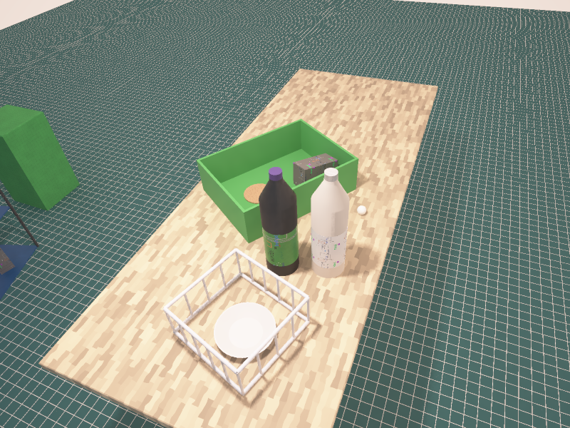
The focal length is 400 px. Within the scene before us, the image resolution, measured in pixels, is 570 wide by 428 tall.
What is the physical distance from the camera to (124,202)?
91.76 inches

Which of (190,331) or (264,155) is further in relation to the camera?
(264,155)

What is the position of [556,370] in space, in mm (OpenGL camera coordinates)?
(1007, -580, -1500)

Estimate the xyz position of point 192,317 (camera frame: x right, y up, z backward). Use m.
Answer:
(-0.223, -0.248, -0.976)

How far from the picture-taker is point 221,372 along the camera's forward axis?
868 millimetres

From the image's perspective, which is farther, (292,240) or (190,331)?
(292,240)

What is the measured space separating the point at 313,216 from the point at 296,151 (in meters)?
0.589

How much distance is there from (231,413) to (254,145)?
825 mm

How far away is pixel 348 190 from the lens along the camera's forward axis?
1.282 meters

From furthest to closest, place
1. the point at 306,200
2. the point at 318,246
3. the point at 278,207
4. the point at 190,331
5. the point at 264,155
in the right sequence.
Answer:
1. the point at 264,155
2. the point at 306,200
3. the point at 318,246
4. the point at 278,207
5. the point at 190,331

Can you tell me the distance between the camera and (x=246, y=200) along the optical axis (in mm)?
1283

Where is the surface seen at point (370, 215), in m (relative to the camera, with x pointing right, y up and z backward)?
(0.255, -0.003, -1.214)

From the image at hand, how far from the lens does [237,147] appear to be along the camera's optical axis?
1.313m

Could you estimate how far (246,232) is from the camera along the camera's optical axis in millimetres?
1122

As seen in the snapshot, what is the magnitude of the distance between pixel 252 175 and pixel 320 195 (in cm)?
53.1

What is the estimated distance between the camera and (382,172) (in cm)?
136.0

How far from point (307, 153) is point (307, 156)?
1.8 cm

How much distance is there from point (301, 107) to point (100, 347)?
1193mm

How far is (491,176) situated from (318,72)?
1.192 metres

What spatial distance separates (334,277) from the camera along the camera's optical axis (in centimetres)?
105.0

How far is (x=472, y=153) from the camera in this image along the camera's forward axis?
251.2 centimetres

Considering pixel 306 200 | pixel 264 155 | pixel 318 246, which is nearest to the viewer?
pixel 318 246

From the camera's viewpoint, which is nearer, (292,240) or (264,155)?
(292,240)
